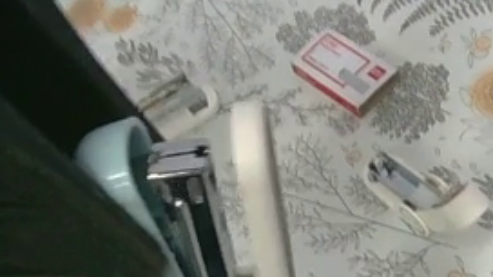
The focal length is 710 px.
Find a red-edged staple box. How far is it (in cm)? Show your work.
Position in the image: (338, 66)
Edge pixels: (326, 93), (359, 45)
Span in pixels = sqrt((359 - 326)^2 + (93 - 45)^2) = 58 px
Physical span ≈ 4.1 cm
Distance from the camera = focal length * physical span / span in pixels = 710 * 4.1 / 58 = 50.2 cm
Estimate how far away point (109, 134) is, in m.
0.180
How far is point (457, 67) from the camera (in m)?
0.467
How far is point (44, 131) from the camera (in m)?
0.193
